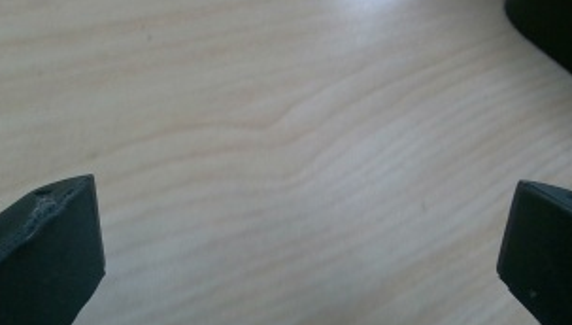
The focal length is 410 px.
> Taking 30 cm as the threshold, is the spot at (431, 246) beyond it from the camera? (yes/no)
No.
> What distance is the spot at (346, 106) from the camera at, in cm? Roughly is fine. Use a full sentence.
From where the picture was taken, the spot at (346, 106) is about 18 cm away.
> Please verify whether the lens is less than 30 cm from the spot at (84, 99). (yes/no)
Yes.
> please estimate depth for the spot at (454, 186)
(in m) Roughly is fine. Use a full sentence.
The spot at (454, 186) has a depth from the camera of 0.16 m.
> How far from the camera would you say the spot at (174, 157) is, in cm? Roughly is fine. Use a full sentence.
In this image, the depth of the spot at (174, 157) is roughly 15 cm.
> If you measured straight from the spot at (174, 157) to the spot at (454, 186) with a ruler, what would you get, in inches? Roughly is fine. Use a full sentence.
The direct distance between the spot at (174, 157) and the spot at (454, 186) works out to 4 in.
